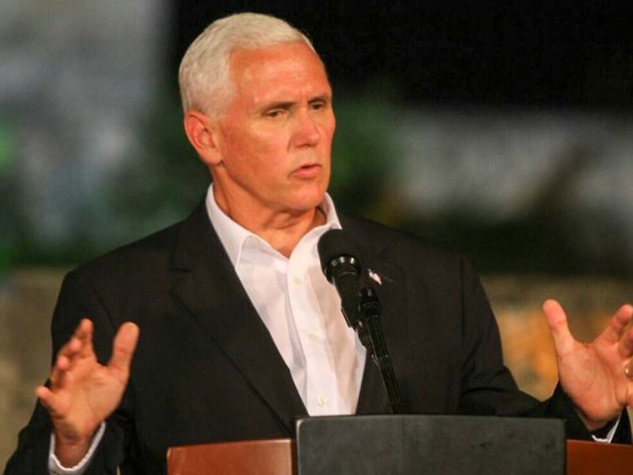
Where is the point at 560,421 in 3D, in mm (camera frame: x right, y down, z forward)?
(340, 257, 4266)

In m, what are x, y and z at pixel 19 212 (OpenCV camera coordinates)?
(-0.88, -0.07, 9.05)

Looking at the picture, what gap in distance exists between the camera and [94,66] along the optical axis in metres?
9.19

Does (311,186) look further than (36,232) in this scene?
No

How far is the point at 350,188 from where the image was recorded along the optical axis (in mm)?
9703

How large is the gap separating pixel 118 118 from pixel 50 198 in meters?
0.32

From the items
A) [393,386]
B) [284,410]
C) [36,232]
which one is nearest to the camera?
[393,386]

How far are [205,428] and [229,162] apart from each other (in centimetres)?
74

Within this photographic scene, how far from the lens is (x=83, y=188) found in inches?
362

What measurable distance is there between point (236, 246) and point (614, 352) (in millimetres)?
1198

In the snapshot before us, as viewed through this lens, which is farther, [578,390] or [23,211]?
[23,211]

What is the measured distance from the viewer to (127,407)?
560 cm

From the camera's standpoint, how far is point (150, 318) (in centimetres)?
573

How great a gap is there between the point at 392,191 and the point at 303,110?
3843mm

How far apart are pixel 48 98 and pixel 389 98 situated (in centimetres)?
115

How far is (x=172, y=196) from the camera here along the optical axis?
934 centimetres

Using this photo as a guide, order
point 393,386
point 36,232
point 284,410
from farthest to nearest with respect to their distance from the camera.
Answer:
1. point 36,232
2. point 284,410
3. point 393,386

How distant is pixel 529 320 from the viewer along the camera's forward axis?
9321mm

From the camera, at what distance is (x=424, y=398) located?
18.8 feet

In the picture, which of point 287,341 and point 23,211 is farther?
point 23,211

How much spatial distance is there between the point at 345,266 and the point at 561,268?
191 inches

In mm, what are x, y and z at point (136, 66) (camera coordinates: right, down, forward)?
(-544, -515, 9211)

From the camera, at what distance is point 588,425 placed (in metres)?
5.17
